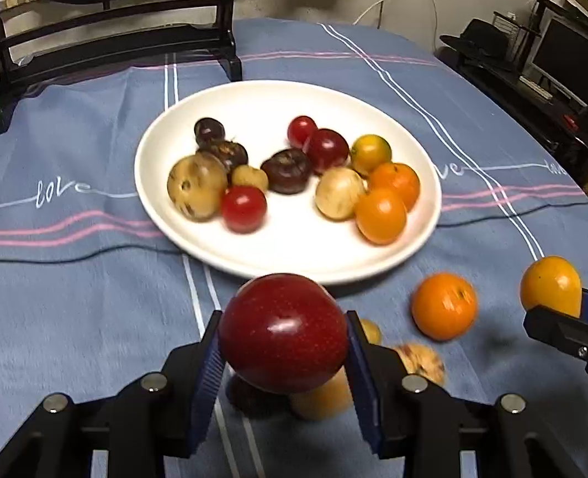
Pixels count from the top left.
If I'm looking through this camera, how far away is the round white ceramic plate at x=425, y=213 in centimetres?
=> approximately 25.3 centimetres
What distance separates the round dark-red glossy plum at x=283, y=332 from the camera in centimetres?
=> approximately 9.3 centimetres
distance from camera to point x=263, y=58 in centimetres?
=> approximately 45.7 centimetres
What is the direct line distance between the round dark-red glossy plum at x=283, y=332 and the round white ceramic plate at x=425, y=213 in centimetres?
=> approximately 19.8 centimetres
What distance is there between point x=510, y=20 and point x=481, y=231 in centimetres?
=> approximately 133.4 centimetres
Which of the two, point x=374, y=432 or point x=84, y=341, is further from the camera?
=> point x=84, y=341
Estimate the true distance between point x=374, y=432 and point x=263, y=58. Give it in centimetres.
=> approximately 50.6 centimetres
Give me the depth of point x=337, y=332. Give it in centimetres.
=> approximately 9.7 centimetres
